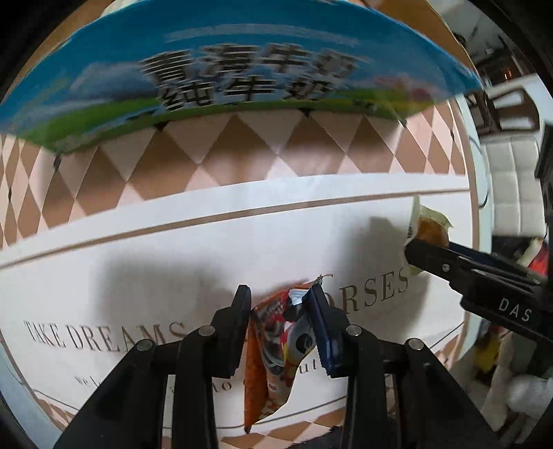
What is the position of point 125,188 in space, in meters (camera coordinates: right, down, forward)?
(-0.116, -0.034, 0.126)

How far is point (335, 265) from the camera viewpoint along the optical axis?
179 millimetres

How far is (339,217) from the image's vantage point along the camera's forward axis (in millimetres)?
182

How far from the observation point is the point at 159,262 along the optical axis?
13.7 cm

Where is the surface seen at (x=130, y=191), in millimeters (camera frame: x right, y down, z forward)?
(-112, -32, 128)

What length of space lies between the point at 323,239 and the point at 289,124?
107 mm

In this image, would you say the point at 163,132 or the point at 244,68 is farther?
the point at 163,132

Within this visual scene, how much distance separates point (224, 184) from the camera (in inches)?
6.08

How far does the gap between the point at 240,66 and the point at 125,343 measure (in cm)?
21.7

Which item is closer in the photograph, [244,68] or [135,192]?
[244,68]

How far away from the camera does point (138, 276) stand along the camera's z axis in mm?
130

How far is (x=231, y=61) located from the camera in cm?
8.6

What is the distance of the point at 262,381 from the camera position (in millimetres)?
102

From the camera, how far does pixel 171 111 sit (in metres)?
0.124

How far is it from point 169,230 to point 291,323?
0.106 metres

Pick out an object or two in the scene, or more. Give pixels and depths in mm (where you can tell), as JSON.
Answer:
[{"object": "white padded chair", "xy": [512, 179]}, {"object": "egg packet", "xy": [429, 227]}, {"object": "white lettered table mat", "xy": [172, 248], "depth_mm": 141}, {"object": "crumpled orange snack packet", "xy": [272, 349]}, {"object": "floor", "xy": [470, 368]}]

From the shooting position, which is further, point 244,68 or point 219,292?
point 219,292
